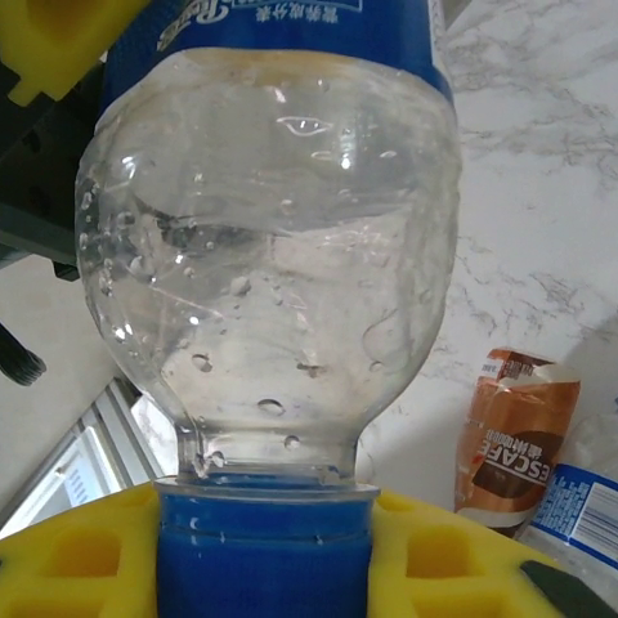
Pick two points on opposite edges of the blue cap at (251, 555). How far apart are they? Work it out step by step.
Physical span ≈ 3.0 cm
Edge pixels: (157, 555), (370, 555)
Span in pixels = 370 - 157 = 213 px
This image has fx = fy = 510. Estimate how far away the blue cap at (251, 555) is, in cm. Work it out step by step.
Depth = focal length * physical span / span in pixels = 510 * 3.0 / 213 = 7.2 cm
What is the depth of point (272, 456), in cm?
7.3
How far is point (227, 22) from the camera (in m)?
0.067
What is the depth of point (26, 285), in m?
0.549
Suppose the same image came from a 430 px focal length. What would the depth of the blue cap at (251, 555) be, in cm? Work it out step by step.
Depth = focal length * physical span / span in pixels = 430 * 3.0 / 213 = 6.1 cm
